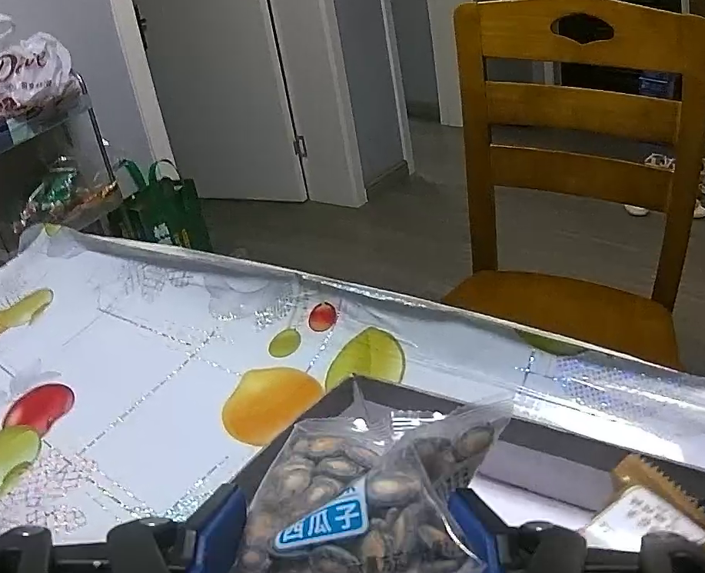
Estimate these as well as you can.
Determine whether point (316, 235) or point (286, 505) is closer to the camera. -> point (286, 505)
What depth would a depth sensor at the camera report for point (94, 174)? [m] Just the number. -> 1.304
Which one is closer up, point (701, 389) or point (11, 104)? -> point (701, 389)
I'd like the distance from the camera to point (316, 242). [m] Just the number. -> 2.206
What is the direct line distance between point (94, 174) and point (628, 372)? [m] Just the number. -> 1.355
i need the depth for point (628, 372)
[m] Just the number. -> 0.230
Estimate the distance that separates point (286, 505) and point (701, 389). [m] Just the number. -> 0.185
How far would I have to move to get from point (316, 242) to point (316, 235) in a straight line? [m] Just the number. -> 0.064
